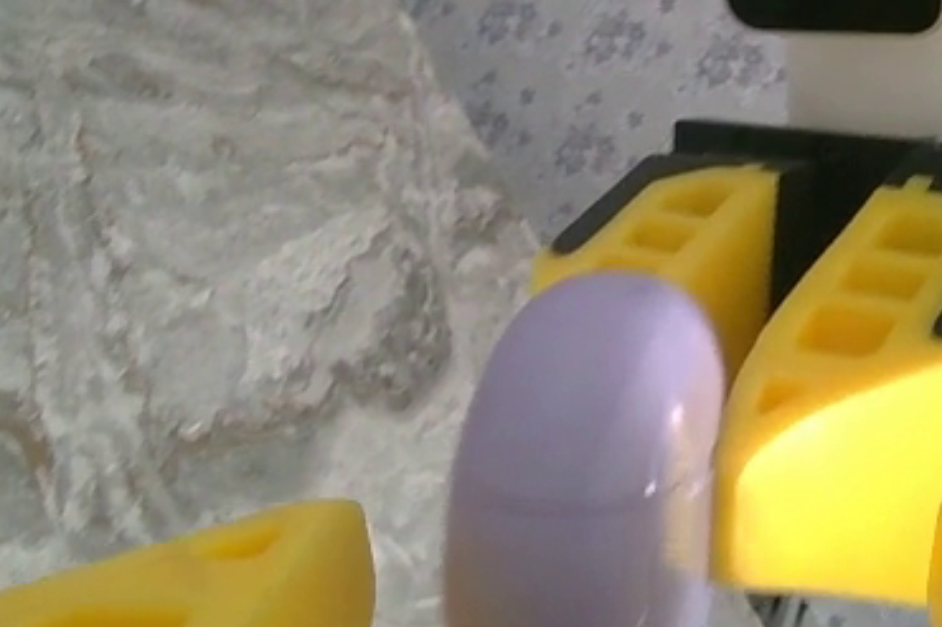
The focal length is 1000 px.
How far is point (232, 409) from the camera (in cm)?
40.8
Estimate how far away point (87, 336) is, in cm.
36.8
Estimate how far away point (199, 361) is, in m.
0.406
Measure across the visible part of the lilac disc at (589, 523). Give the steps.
Real size ≈ 2.5 cm
Edge pixels: (447, 515), (708, 531)
Size in the image = √((708 − 447)² + (531 − 515)²) = 261 px
